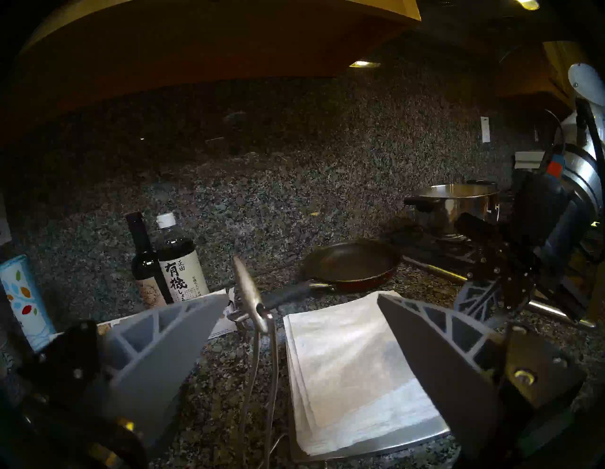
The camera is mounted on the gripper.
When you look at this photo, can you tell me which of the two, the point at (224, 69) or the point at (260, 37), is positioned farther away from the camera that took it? The point at (224, 69)
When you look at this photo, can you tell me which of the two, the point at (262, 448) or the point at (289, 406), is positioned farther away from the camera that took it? The point at (289, 406)
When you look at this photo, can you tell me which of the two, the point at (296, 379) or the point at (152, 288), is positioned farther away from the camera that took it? The point at (152, 288)
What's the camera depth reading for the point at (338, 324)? 29.1 centimetres
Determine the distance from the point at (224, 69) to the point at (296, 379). 53.6 centimetres
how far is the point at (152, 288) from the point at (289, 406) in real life 33.0 centimetres
